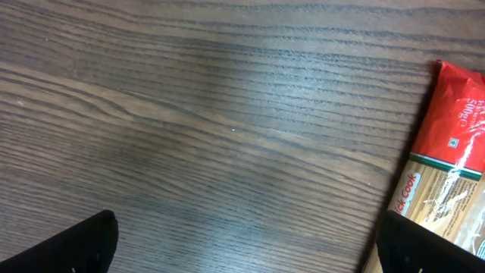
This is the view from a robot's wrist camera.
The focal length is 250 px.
whats the distance to the packet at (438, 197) from the gripper fingers
No need to be exact.
15cm
